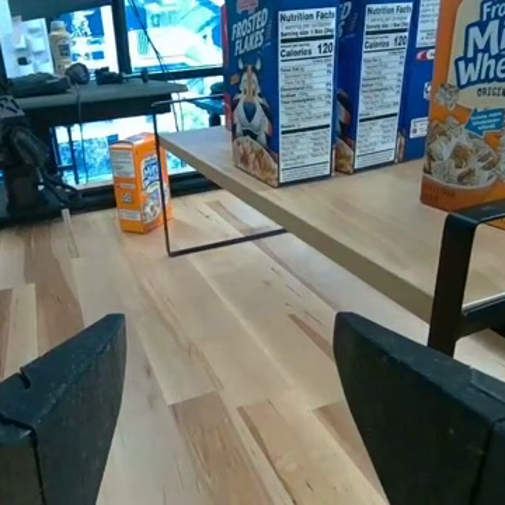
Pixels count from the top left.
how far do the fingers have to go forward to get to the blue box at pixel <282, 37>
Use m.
0.183
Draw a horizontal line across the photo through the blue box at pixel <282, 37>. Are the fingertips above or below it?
below
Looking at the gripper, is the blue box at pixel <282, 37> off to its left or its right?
right
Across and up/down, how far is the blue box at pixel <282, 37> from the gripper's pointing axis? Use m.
right by 0.040, up by 0.080
